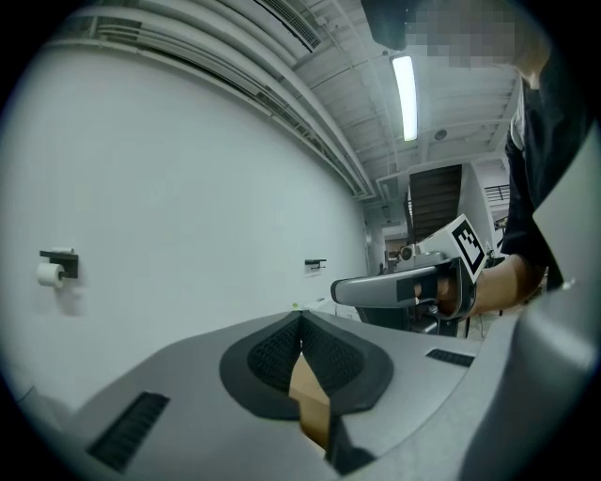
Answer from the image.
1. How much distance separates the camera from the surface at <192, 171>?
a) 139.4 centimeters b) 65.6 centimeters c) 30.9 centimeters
b
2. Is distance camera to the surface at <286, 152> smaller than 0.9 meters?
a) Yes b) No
b
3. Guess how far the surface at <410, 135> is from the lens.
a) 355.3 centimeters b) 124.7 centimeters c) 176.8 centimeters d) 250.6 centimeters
b
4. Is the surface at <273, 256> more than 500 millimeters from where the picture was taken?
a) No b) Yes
b
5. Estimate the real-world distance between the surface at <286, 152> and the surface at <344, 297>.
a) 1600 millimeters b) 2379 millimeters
a
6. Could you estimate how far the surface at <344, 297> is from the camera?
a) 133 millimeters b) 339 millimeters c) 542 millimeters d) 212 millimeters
a
